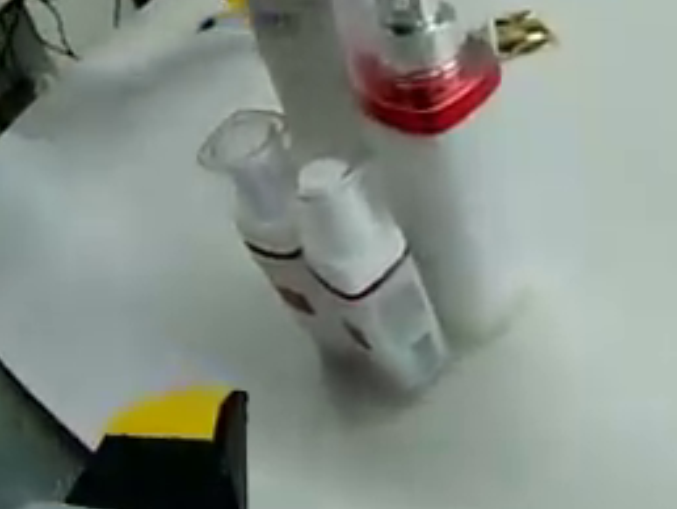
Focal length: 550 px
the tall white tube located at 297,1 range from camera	6.4 inches.
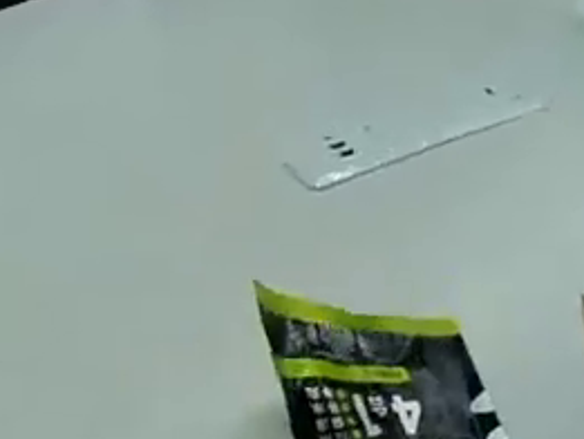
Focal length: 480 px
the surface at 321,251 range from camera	9.9 inches.
